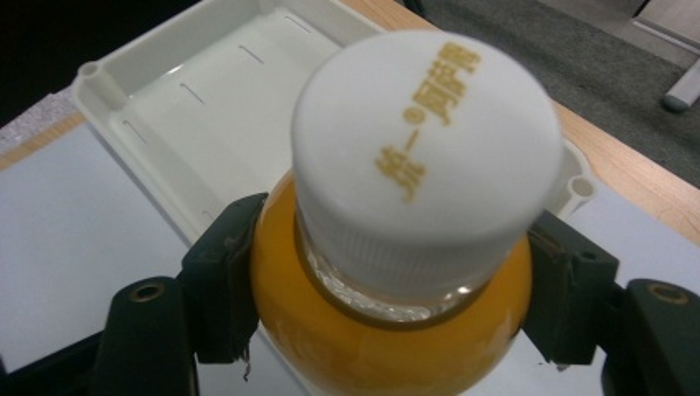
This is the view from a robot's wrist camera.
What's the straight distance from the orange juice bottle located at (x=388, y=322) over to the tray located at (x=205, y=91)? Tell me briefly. Around 29.4 cm.
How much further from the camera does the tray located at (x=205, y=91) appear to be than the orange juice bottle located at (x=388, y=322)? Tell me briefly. Close to 23.9 cm.
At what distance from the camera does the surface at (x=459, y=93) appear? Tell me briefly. It's about 5.1 cm away.
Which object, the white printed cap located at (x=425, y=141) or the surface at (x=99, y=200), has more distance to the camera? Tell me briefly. The surface at (x=99, y=200) is the more distant one.
